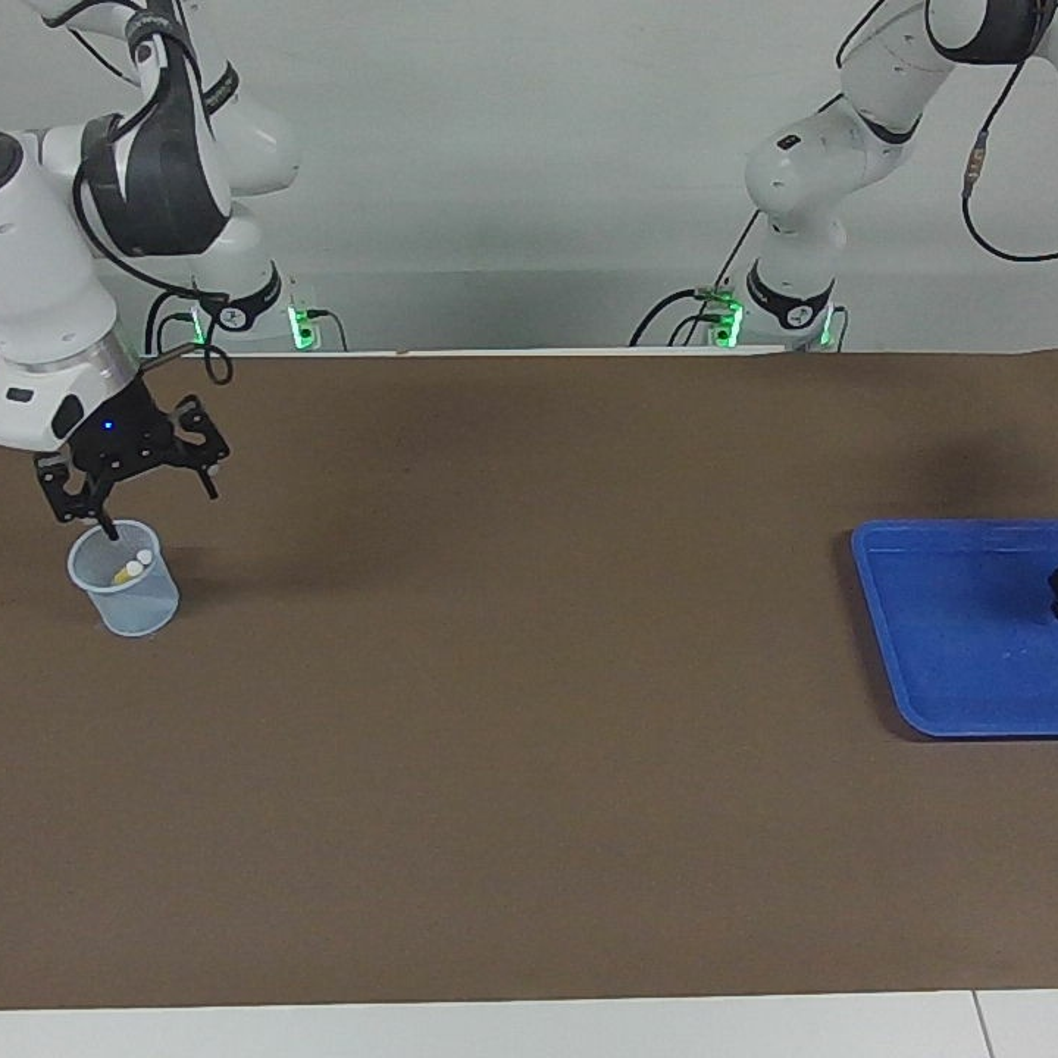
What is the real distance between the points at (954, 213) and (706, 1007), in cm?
169.3
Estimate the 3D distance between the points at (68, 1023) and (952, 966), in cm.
76.9
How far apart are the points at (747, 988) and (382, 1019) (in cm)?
31.7
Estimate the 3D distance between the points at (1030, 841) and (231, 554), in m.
0.89
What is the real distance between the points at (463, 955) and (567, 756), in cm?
21.1
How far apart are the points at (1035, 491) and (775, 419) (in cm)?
32.6
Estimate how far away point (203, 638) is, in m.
0.98
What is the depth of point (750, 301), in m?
1.34
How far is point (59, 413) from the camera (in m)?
0.64
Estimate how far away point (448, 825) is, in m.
0.87
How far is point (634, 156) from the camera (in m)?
1.71
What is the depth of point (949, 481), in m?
1.12
